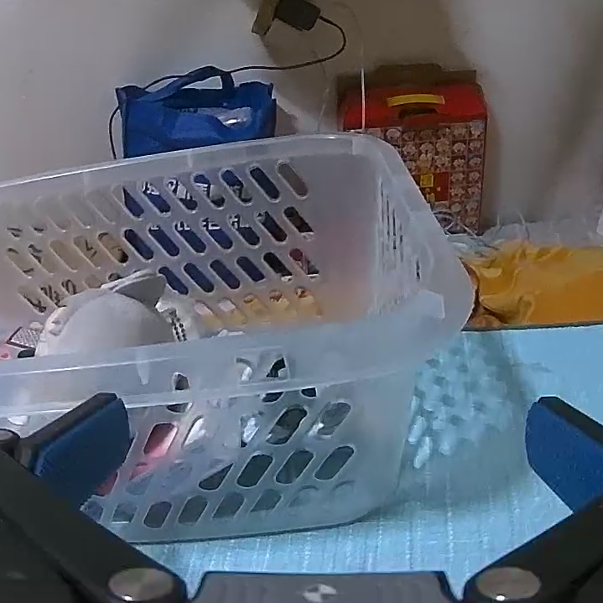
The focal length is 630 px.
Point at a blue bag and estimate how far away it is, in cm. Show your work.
Location: (170, 117)
Endpoints: (122, 118), (273, 96)
Size in pixels = √((273 - 122)² + (118 - 96)²) = 153 px
True size ≈ 23.3 cm
Depth = focal length × true size / size in pixels = 630 × 23.3 / 153 = 95.9 cm
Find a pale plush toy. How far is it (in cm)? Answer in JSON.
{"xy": [119, 314], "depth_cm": 22.6}
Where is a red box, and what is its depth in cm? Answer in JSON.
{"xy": [431, 122], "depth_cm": 101.4}
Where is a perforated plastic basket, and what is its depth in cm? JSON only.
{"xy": [305, 246], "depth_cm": 34.9}
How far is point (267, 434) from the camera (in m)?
0.22
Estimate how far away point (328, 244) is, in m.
0.35
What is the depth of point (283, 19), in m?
0.92
